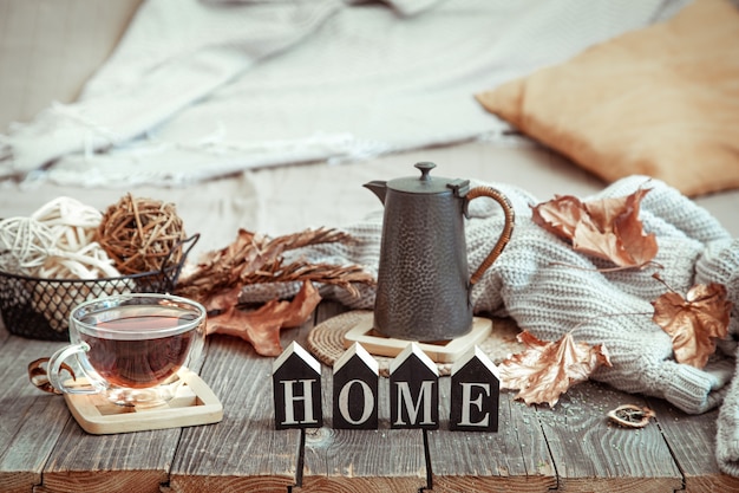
- Please tell me the depth of the glass cup of tea at [130, 346] as seen from the camera. I need it in m. Answer in JSON.
- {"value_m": 1.26}
- What depth would a depth sensor at the camera report for the letter h block at [296, 389]? I need it in m. Answer in JSON.
- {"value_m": 1.28}
- Let me check the distance from the surface at [587, 241] to the woven rattan ball at [142, 234]. I need it in m. Answer in JSON.
- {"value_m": 0.43}
- Report the depth value at the woven rattan ball at [142, 234]. I need it in m. Answer in JSON.
- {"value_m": 1.47}
